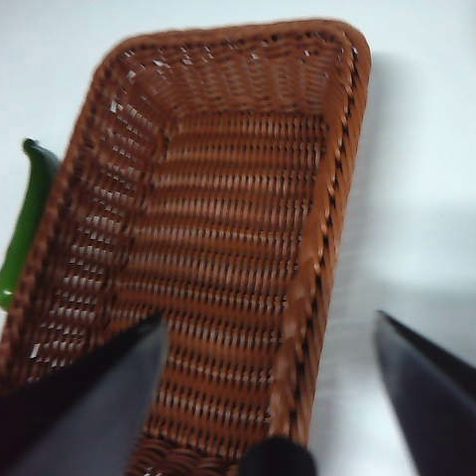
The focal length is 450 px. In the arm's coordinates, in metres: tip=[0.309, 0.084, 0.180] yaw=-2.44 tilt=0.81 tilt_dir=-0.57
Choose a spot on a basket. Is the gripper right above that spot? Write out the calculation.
Basket: pixel (197, 198)
Spot straight below the gripper: (350, 386)
Gap right in the image ≈ -0.104 m
Gap up in the image ≈ 0.134 m
Image right, in the arm's axes = (cos(yaw), sin(yaw)) = (cos(-2.44), sin(-2.44)) = (-0.764, -0.645)
Image up, in the arm's axes = (-sin(yaw), cos(yaw)) = (0.645, -0.764)
Move = gap right × image right + gap up × image up = -0.104 × (-0.764, -0.645) + 0.134 × (0.645, -0.764) = (0.166, -0.035) m
New position = tip + move = (0.309, 0.084) + (0.166, -0.035) = (0.475, 0.049) m
Distance to move = √(0.166² + (-0.035)²) = 0.170 m
Lined up (within 0.02 m)? 0.170 ≥ 0.02, so no
